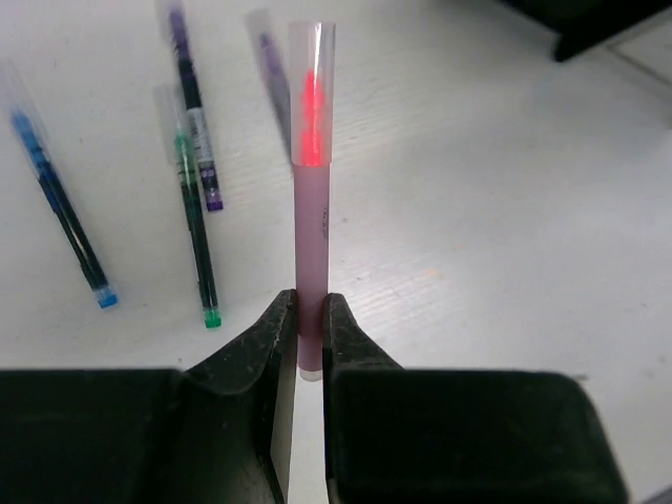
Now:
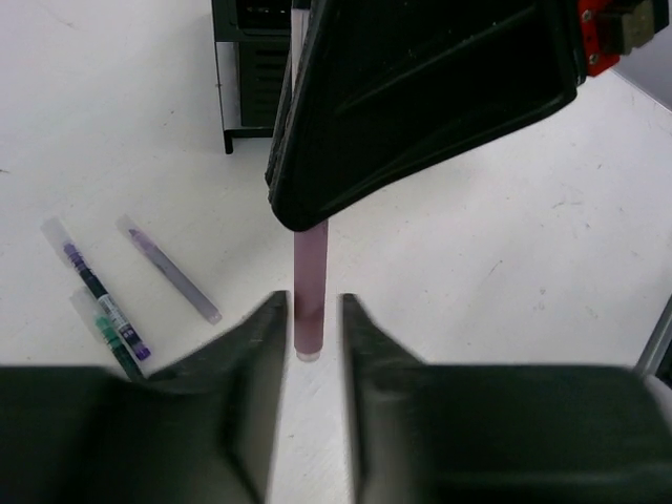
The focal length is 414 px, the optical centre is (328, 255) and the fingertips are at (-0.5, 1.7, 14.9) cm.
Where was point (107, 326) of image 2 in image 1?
[187, 150]
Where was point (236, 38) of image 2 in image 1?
out of view
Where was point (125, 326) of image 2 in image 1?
[207, 162]
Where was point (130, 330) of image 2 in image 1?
[211, 170]
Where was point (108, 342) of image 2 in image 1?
[181, 172]
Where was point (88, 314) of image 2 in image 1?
[170, 124]
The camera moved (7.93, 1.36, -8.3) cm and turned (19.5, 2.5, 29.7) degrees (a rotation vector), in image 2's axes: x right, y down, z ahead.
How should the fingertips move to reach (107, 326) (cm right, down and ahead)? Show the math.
In image 1: (187, 150)
Lens distortion: small
Corrected for the turn = (187, 150) rotated by (-19.5, -2.5, -29.7) degrees = (169, 376)
Shift in x = 169 − 107 = 62 px
Pixels from centre = 169 − 328 = -159 px
Depth = (focal length × move right − pixels from centre × move ahead) ÷ shift = (414 × 7.93 − (-159) × (-8.3)) ÷ 62 = (3283.02 − 1319.7) ÷ 62 = 1963.32 ÷ 62 = 31.7 cm
Right of the camera = (x − centre x) × depth ÷ focal length = (107 − 328) × 31.7 ÷ 414 = -16.9 cm
Down from the camera = (y − centre y) × depth ÷ focal length = (326 − 255) × 31.7 ÷ 414 = 5.4 cm
From the fingertips = (right, down, depth) − fingertips = (-16.9, 5.4, 31.7) − (-0.5, 1.7, 14.9) = (-16.4, 3.7, 16.8) cm
Is that point where the fingertips would close? no
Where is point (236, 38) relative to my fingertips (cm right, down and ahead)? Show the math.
In image 1: out of view, so can't triangulate
Depth ≈ 27.1 cm
Right of the camera ≈ -6.0 cm
Down from the camera ≈ -14.4 cm
From the fingertips = (right, down, depth) − fingertips = (-6.0, -14.4, 27.1) − (-0.5, 1.7, 14.9) = (-5.5, -16.1, 12.2) cm
Is that point where the fingertips would close? no
